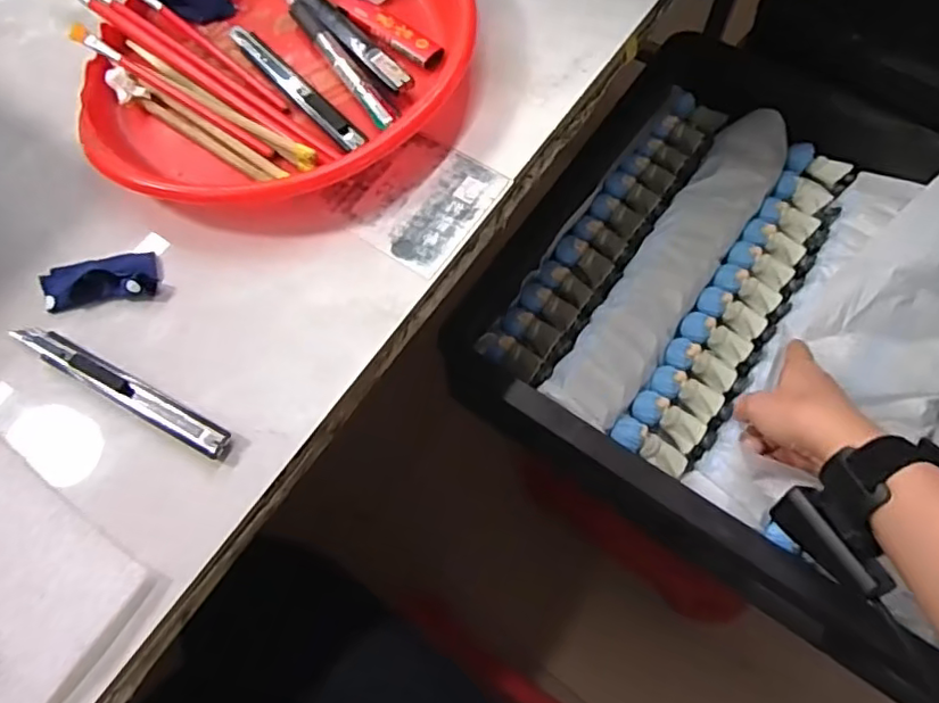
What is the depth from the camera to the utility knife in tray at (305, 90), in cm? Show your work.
Edges: (230, 28), (359, 147)
Actual size parallel to the image plane ≈ 10.9 cm
Apparent size = √((359 − 230)² + (147 − 28)²) = 176 px
Focal length ≈ 650 px
Distance = focal length × actual size ÷ apparent size = 650 × 10.9 ÷ 176 = 40.3 cm
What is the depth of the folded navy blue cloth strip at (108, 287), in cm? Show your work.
Edges: (41, 290), (162, 271)
Actual size parallel to the image plane ≈ 6.8 cm
Apparent size = √((162 − 41)² + (290 − 271)²) = 122 px
Distance = focal length × actual size ÷ apparent size = 650 × 6.8 ÷ 122 = 36.2 cm
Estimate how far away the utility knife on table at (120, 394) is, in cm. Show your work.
Edges: (18, 330), (229, 451)
Actual size parallel to the image plane ≈ 12.5 cm
Apparent size = √((229 − 18)² + (451 − 330)²) = 243 px
Distance = focal length × actual size ÷ apparent size = 650 × 12.5 ÷ 243 = 33.4 cm
